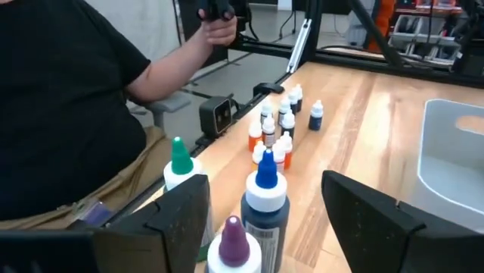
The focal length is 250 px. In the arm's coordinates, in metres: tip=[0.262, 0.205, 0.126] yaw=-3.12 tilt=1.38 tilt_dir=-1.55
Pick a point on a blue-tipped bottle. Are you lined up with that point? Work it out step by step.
Blue-tipped bottle: at (266, 199)
Going straight down, the gripper lands: below the image
Gap right in the image ≈ 0.004 m
Gap up in the image ≈ 0.029 m
Image right, in the arm's axes = (cos(yaw), sin(yaw)) = (cos(-3.12), sin(-3.12)) = (-1.000, -0.022)
Image up, in the arm's axes = (-sin(yaw), cos(yaw)) = (0.022, -1.000)
Move = gap right * image right + gap up * image up = 0.004 * (-1.000, -0.022) + 0.029 * (0.022, -1.000) = (-0.003, -0.029) m
Target = tip + move = (0.262, 0.205) + (-0.003, -0.029) = (0.259, 0.176) m
Length of the move = sqrt((-0.003)^2 + (-0.029)^2) = 0.029 m
Lined up (within 0.02 m)? 0.029 >= 0.02, so no
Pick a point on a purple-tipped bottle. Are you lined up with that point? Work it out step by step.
Purple-tipped bottle: at (233, 243)
Going straight down, the gripper lands: below the image
Gap right in the image ≈ -0.015 m
Gap up in the image ≈ -0.013 m, after correcting for the viewing angle (in raw pixels, the point is above the landing spot)
Image right, in the arm's axes = (cos(yaw), sin(yaw)) = (cos(-3.12), sin(-3.12)) = (-1.000, -0.022)
Image up, in the arm's axes = (-sin(yaw), cos(yaw)) = (0.022, -1.000)
Move = gap right * image right + gap up * image up = -0.015 * (-1.000, -0.022) + (-0.013) * (0.022, -1.000) = (0.015, 0.013) m
Target = tip + move = (0.262, 0.205) + (0.015, 0.013) = (0.277, 0.218) m
Length of the move = sqrt(0.015^2 + 0.013^2) = 0.01985 m
Lined up (within 0.02 m)? 0.01985 < 0.02, so yes
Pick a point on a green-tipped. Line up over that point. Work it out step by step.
Green-tipped: at (180, 161)
Going straight down, the gripper lands: below the image
Gap right in the image ≈ -0.054 m
Gap up in the image ≈ 0.050 m
Image right, in the arm's axes = (cos(yaw), sin(yaw)) = (cos(-3.12), sin(-3.12)) = (-1.000, -0.022)
Image up, in the arm's axes = (-sin(yaw), cos(yaw)) = (0.022, -1.000)
Move = gap right * image right + gap up * image up = -0.054 * (-1.000, -0.022) + 0.050 * (0.022, -1.000) = (0.055, -0.049) m
Target = tip + move = (0.262, 0.205) + (0.055, -0.049) = (0.317, 0.156) m
Length of the move = sqrt(0.055^2 + (-0.049)^2) = 0.074 m
Lined up already (within 0.02 m)? 0.074 >= 0.02, so no
